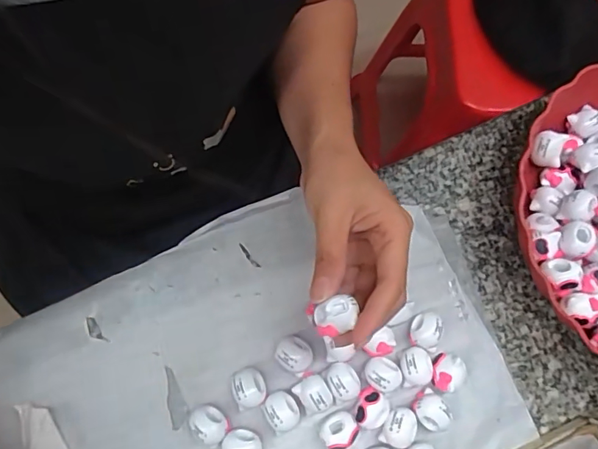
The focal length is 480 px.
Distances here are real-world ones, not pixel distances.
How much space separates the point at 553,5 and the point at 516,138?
43.9 centimetres

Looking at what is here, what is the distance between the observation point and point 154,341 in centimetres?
33.3

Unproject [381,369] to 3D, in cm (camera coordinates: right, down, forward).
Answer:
(5.6, 9.8, 32.8)

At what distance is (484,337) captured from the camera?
350 millimetres

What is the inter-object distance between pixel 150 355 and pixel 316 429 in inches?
4.87

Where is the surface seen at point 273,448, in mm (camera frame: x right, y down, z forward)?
(-17, 150, 324)

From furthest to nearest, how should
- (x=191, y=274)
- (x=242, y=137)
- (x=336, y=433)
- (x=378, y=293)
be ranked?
(x=242, y=137) > (x=191, y=274) > (x=336, y=433) > (x=378, y=293)

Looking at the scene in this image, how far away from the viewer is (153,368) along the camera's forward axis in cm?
32.9

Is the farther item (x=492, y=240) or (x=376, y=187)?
(x=492, y=240)

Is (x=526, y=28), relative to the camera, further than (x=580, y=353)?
Yes

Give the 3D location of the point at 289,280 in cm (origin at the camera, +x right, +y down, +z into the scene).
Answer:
(-0.7, 4.1, 35.1)

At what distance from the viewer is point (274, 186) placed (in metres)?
0.472

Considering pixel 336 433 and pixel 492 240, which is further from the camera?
pixel 492 240

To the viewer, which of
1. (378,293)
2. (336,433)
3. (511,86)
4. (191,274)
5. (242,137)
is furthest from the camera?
(511,86)

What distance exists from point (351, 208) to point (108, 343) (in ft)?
0.631

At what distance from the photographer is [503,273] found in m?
0.372

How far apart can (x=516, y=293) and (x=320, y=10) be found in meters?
0.272

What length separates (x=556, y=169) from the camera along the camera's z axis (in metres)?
0.372

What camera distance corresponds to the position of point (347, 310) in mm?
265

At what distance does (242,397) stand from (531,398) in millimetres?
206

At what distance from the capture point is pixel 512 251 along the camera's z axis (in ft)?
1.238

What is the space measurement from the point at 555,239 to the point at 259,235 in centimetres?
21.0

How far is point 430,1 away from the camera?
81.4cm
